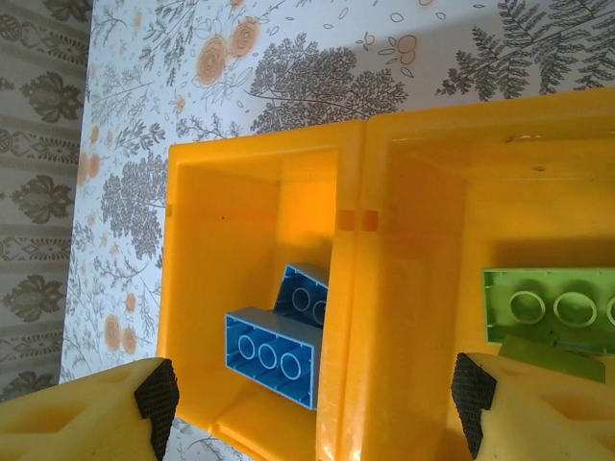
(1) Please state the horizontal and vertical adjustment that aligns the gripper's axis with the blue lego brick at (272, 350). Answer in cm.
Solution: Shift 1.9 centimetres left and 6.1 centimetres down.
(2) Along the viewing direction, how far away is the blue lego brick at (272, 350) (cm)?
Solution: I'd estimate 18.7 centimetres.
